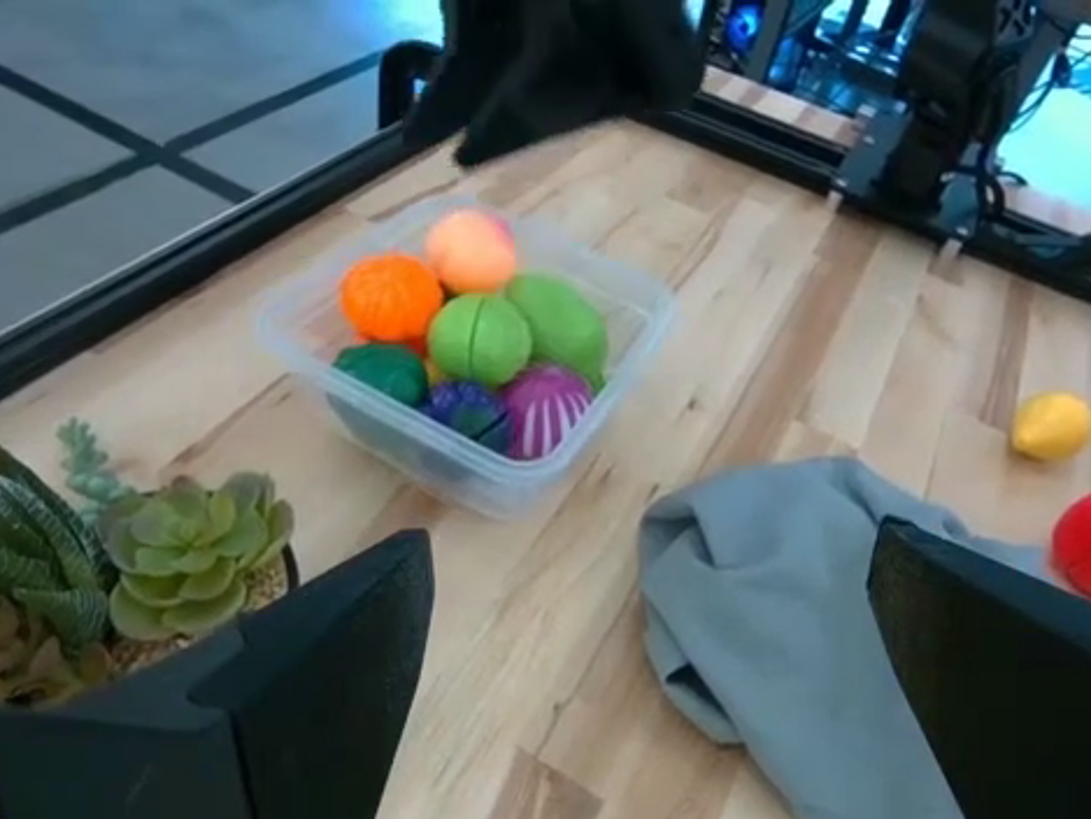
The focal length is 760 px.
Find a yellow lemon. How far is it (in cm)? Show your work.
Position in the image: (1054, 424)
Endpoints: (1052, 392), (1052, 459)
Size in pixels = 459 − 392 = 67 px
Physical size ≈ 4.2 cm
Depth = focal length × physical size ÷ size in pixels = 760 × 4.2 ÷ 67 = 47.6 cm
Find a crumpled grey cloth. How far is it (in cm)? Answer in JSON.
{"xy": [826, 592], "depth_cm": 33.2}
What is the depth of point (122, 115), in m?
2.159
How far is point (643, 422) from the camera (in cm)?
44.8
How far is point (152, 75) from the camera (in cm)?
232.9
